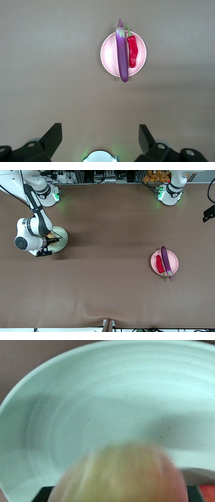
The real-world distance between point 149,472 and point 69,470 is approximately 3.9 centimetres.
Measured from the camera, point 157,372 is 15.9 centimetres away.
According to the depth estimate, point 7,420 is 18.8 centimetres from the camera.
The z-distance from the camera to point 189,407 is 17.0 centimetres.
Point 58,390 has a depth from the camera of 17.8 centimetres.
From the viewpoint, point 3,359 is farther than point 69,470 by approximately 4.7 centimetres.
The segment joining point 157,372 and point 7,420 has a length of 10.1 centimetres.
